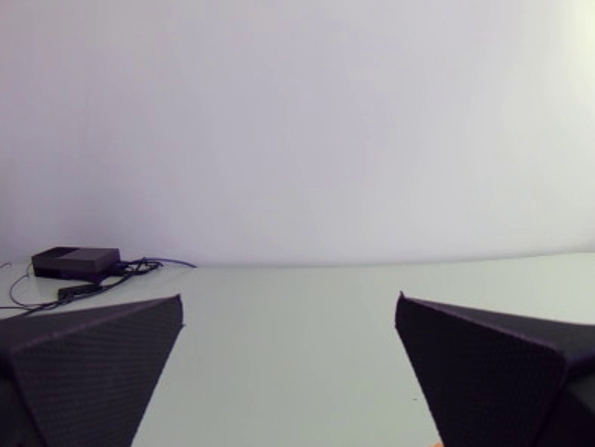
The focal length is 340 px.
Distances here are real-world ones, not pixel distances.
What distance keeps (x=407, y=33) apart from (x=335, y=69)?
201 millimetres

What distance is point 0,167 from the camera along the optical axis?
801 millimetres

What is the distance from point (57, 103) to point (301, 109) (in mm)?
695

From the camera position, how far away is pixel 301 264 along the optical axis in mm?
814

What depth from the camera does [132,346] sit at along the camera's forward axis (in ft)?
0.24

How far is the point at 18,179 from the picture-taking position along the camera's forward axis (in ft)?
2.64

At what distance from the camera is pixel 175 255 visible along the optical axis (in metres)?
0.83

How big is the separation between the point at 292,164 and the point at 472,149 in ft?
1.43

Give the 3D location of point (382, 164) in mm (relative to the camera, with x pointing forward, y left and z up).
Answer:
(754, -194, 132)

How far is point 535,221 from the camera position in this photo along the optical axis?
2.477ft

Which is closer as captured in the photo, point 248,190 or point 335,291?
point 335,291

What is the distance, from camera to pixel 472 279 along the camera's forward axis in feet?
2.17

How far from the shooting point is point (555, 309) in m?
0.46

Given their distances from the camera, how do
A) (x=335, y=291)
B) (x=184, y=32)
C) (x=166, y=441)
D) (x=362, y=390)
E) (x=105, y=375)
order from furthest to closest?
(x=184, y=32)
(x=335, y=291)
(x=362, y=390)
(x=166, y=441)
(x=105, y=375)

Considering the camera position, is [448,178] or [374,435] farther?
[448,178]

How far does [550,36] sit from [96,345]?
3.589ft

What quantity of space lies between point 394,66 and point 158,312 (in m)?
0.77

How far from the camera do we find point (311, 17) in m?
0.69

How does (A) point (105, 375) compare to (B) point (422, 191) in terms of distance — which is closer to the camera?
(A) point (105, 375)

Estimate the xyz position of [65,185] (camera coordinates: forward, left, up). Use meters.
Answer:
(0.801, 0.655, 0.103)

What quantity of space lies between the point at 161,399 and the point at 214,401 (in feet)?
0.20

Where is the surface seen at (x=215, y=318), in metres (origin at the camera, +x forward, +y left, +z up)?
(0.545, 0.136, -0.159)

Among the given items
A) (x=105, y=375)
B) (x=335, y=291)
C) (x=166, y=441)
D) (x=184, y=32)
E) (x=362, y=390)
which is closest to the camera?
(x=105, y=375)
